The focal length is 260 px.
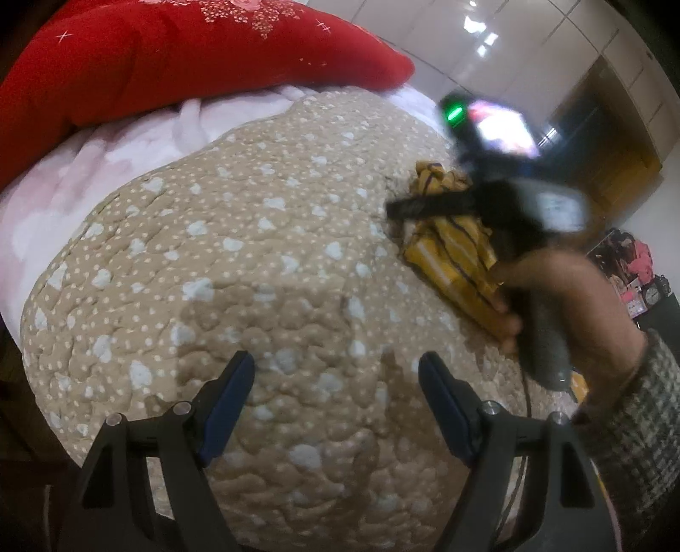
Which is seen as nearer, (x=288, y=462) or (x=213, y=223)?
(x=288, y=462)

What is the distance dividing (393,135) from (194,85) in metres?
0.325

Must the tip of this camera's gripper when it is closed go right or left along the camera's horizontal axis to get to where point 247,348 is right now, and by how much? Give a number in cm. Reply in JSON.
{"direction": "left", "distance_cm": 4.2}

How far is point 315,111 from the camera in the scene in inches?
11.66

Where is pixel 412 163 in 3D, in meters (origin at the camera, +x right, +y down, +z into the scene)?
(0.119, -0.190, 0.363)

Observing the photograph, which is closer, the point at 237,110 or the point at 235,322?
the point at 235,322

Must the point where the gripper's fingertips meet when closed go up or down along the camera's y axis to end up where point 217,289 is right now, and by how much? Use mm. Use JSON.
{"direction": "up", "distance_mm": 33}

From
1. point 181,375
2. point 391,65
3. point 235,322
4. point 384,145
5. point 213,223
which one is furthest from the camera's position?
point 391,65

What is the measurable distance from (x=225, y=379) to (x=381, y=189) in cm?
24.9

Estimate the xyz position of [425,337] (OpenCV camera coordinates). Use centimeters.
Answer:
(6.5, 3.9, 18.1)

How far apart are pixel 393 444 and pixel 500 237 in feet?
0.424

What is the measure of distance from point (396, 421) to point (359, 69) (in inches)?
23.42

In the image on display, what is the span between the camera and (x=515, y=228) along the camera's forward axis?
0.361 ft

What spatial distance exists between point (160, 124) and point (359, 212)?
230 millimetres

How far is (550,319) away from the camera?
0.113 metres

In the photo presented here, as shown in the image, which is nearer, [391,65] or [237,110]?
[237,110]

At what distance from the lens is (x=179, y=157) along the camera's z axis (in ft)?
0.575

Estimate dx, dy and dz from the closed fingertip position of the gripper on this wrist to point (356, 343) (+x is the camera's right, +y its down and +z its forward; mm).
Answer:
(12, 0, 20)

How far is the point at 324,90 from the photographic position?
1.230 ft

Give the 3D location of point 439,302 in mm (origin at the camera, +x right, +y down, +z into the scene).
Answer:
(89, 15, 213)

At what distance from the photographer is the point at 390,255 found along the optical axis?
215 millimetres

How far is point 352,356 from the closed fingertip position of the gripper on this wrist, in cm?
1.8

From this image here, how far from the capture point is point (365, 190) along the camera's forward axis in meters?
0.251

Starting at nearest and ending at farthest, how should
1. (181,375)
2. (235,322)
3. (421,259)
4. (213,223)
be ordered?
(181,375) → (235,322) → (213,223) → (421,259)

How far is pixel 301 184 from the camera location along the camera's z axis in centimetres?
21.3

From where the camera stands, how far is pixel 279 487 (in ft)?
0.304

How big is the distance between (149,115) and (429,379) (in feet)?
1.112
